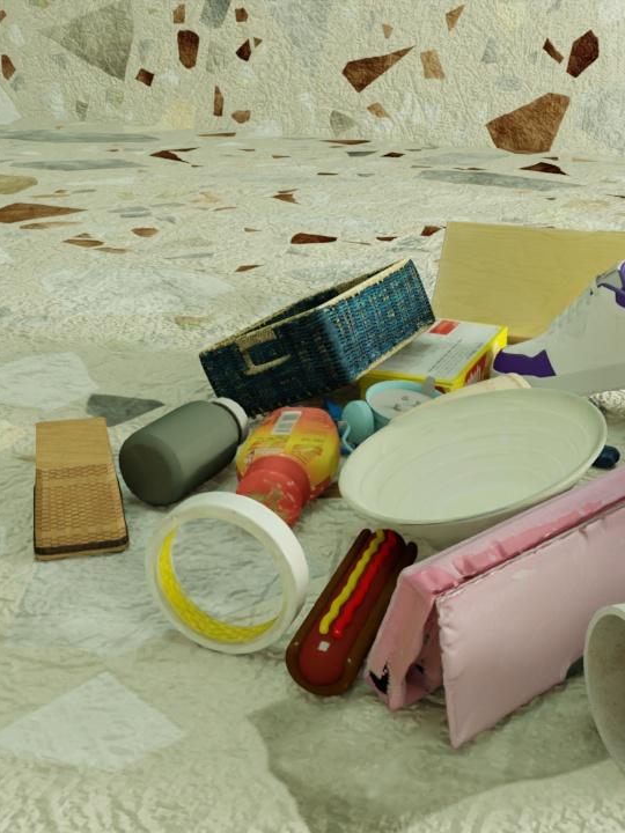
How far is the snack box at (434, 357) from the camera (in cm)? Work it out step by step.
Edges: (359, 388), (506, 329)
Real size ≈ 15.3 cm
Size in the image = √((506 − 359)² + (388 − 329)²) = 158 px
Focal length ≈ 1060 px
Depth = focal length × real size ÷ size in the image = 1060 × 15.3 ÷ 158 = 102.6 cm
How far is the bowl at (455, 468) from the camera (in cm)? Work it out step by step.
Edges: (357, 514), (589, 401)
Real size ≈ 16.9 cm
Size in the image = √((589 − 357)² + (514 − 401)²) = 258 px
Depth = focal length × real size ÷ size in the image = 1060 × 16.9 ÷ 258 = 69.4 cm
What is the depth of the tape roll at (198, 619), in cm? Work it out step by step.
Edges: (146, 570), (308, 570)
Real size ≈ 9.2 cm
Size in the image = 308 − 146 = 162 px
Depth = focal length × real size ÷ size in the image = 1060 × 9.2 ÷ 162 = 60.2 cm
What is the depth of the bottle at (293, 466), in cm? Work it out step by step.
Edges: (324, 410), (258, 502)
Real size ≈ 8.4 cm
Size in the image = √((324 − 258)² + (502 − 410)²) = 113 px
Depth = focal length × real size ÷ size in the image = 1060 × 8.4 ÷ 113 = 78.8 cm
